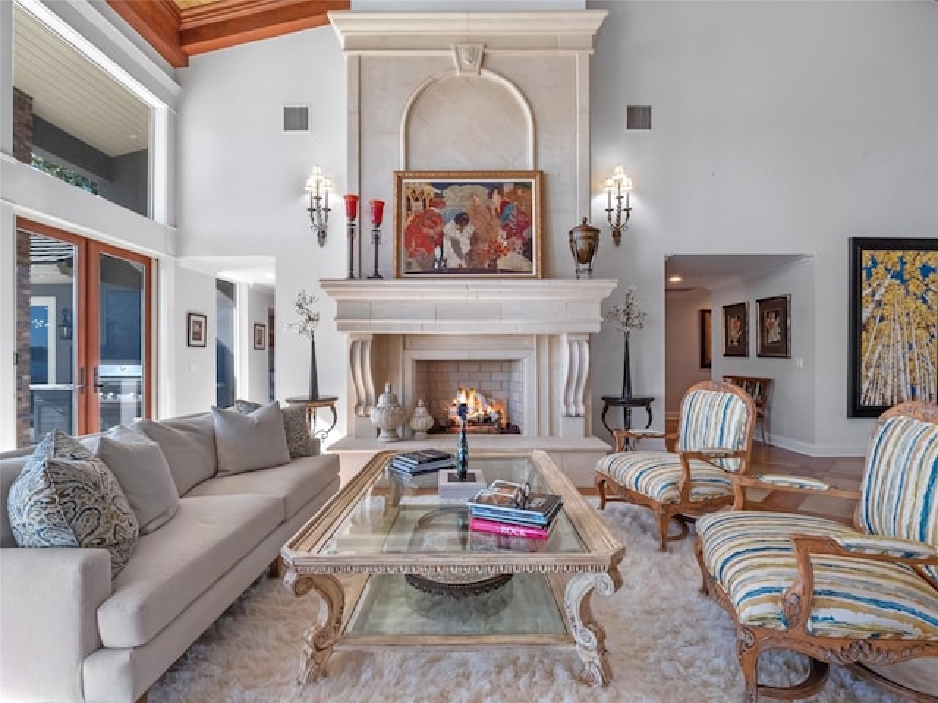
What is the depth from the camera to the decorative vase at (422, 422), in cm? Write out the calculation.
Opposite edges: (419, 399), (417, 439)
Real span across the line of sight ~ 35.7 cm
Span in pixels = sqrt((419 - 417)**2 + (439 - 399)**2) = 40 px
Focal length ~ 500 px
Distance from the camera = focal length * real span / span in pixels = 500 * 35.7 / 40 = 446.2 cm
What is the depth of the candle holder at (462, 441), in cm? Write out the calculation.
Opposite edges: (462, 402), (462, 481)
Real span across the line of sight ~ 37.8 cm
Span in pixels = 481 - 402 = 79 px
Distance from the camera = focal length * real span / span in pixels = 500 * 37.8 / 79 = 239.2 cm
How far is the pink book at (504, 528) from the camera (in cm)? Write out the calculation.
Opposite edges: (469, 524), (549, 534)
Real span across the line of sight ~ 29.7 cm
Span in pixels = sqrt((549 - 469)**2 + (534 - 524)**2) = 81 px
Distance from the camera = focal length * real span / span in pixels = 500 * 29.7 / 81 = 183.3 cm
